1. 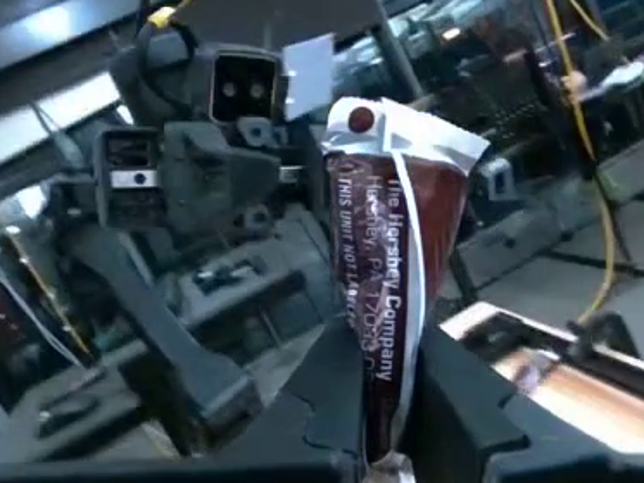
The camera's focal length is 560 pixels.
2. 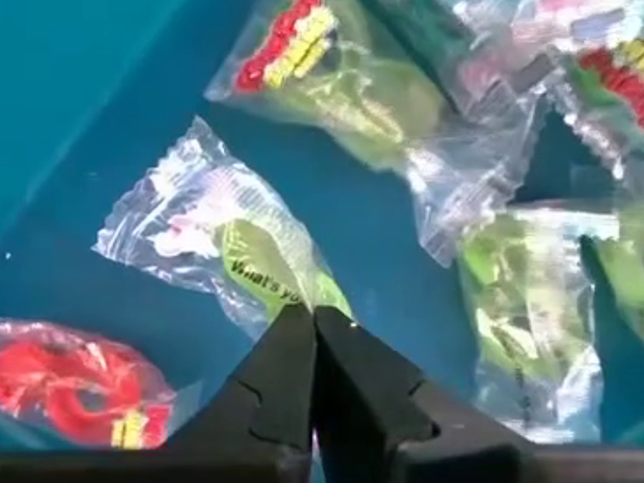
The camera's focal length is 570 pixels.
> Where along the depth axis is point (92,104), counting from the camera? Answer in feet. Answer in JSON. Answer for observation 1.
{"value_ft": 11.2}
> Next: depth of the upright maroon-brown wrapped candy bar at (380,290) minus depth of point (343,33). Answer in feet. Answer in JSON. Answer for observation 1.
{"value_ft": -10.7}
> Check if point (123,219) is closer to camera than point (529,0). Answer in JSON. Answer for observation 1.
{"value": true}
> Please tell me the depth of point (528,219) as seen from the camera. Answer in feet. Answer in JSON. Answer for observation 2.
{"value_ft": 0.4}
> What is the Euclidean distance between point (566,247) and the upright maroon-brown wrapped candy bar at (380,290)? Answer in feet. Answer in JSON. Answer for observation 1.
{"value_ft": 10.9}
